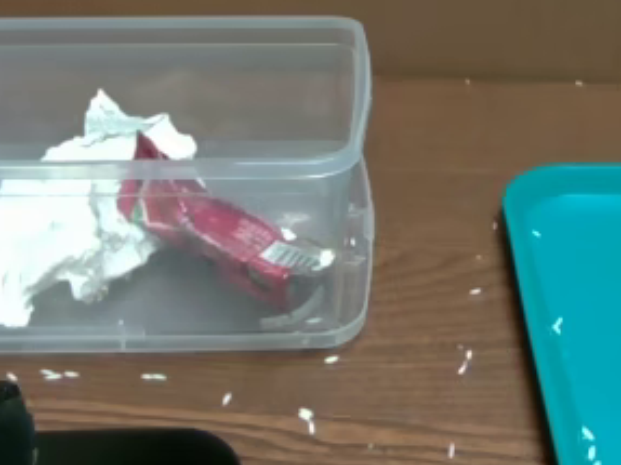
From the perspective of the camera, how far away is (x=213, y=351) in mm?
349

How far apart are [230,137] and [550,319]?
0.25 metres

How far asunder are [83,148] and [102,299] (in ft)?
0.44

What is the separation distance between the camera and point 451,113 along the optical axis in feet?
1.81

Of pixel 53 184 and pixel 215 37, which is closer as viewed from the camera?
pixel 53 184

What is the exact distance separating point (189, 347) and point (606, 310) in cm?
20.9

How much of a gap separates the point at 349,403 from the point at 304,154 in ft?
0.70

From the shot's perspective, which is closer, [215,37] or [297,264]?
[297,264]

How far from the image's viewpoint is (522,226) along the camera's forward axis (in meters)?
0.41

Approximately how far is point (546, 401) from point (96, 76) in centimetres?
33.5

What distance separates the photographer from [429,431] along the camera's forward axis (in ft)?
0.99

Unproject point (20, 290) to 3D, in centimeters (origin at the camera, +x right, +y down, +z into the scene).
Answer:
(-13.8, 2.7, 35.2)

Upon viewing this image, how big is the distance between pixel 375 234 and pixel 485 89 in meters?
0.23

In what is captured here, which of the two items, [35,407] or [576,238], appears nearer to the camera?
[35,407]

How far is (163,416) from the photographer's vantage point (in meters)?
0.32

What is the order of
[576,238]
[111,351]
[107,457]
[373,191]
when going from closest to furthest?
[107,457], [111,351], [576,238], [373,191]

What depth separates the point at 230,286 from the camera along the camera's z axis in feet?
1.10

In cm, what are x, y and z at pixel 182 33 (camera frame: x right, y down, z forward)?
(-7.8, -12.3, 43.3)

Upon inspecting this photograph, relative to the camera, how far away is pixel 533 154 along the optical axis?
0.49 m

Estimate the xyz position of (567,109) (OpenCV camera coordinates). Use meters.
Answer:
(0.207, -0.099, 0.544)

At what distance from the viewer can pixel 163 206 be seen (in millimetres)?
302

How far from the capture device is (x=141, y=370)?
0.34 meters

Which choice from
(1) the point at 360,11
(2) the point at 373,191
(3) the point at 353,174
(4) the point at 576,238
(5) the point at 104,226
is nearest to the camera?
(3) the point at 353,174
